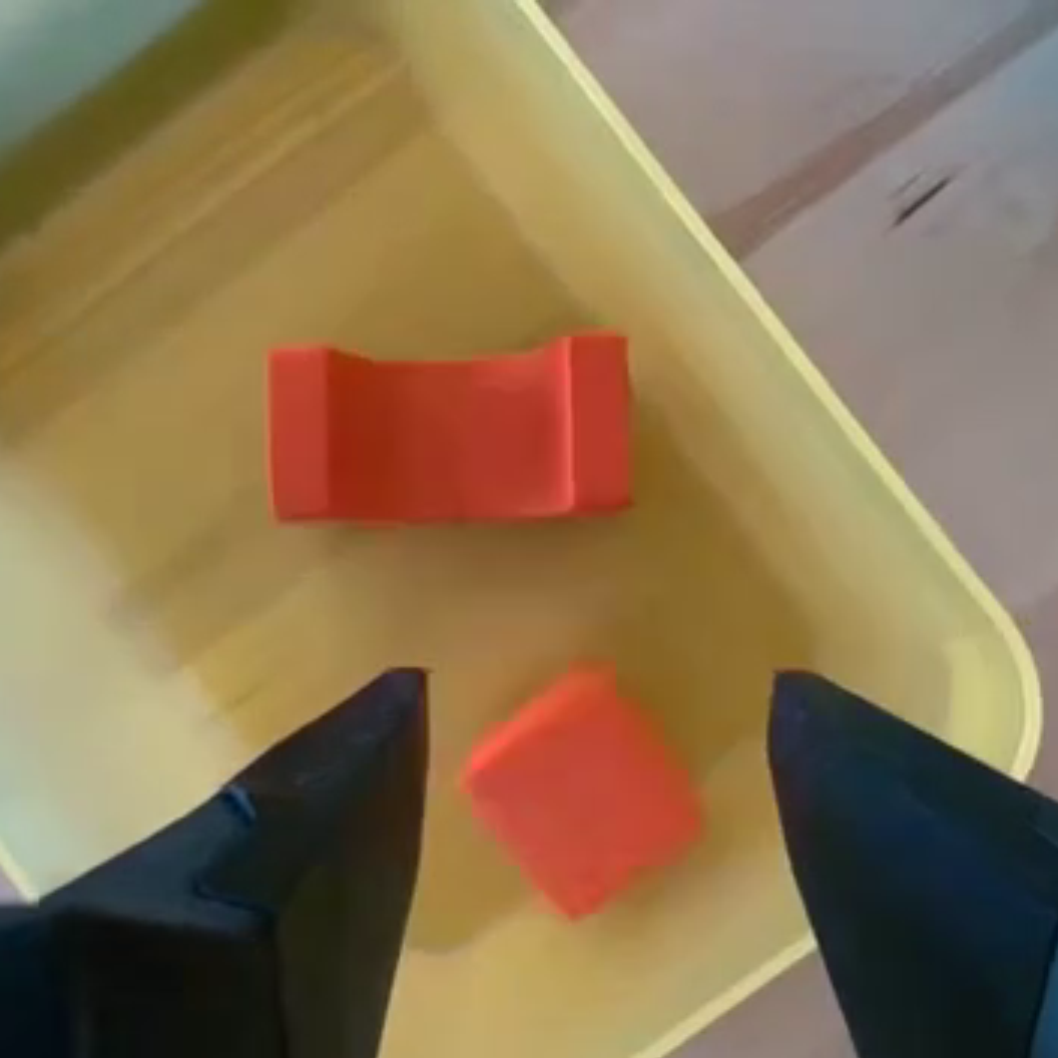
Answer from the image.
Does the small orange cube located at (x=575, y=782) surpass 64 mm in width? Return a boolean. false
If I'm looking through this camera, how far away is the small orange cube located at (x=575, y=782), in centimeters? Roughly 16.9 cm.
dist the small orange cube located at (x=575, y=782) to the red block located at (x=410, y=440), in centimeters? About 6.6 cm apart.
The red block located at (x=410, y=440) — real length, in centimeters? I make the red block located at (x=410, y=440) about 6.0 cm.
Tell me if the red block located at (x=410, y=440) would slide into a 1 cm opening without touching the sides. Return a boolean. false
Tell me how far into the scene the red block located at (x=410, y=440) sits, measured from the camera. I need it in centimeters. Looks like 16.8 cm.
